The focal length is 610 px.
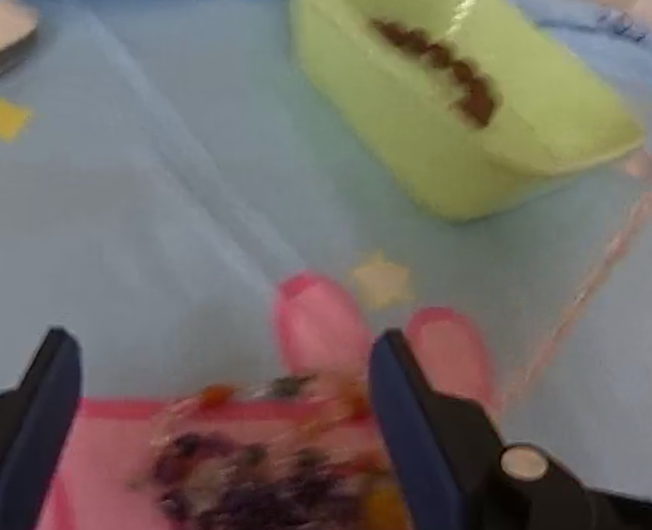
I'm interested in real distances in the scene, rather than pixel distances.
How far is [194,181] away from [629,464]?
21.6 centimetres

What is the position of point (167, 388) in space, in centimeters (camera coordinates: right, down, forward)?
(-4.4, 3.6, 16.9)

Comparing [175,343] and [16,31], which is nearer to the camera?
[175,343]

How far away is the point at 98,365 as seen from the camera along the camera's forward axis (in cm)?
16.4

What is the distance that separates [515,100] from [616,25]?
1.039 ft

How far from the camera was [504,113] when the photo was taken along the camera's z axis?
362 millimetres

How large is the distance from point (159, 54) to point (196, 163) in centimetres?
6.9

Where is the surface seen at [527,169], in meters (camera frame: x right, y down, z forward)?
(0.079, -0.035, 0.226)

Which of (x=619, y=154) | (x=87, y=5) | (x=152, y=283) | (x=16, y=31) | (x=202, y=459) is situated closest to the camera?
(x=202, y=459)

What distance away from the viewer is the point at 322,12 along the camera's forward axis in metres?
0.256

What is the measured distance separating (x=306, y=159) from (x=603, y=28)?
0.464 m

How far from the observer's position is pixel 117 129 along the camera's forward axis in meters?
0.221

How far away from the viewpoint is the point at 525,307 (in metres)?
0.262

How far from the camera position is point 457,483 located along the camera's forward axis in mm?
82

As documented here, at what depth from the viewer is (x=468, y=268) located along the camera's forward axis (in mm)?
259

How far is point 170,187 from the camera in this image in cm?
21.5

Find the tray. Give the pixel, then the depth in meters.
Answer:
[374,90], 0.257 meters

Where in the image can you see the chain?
(606, 261)

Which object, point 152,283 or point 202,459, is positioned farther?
point 152,283
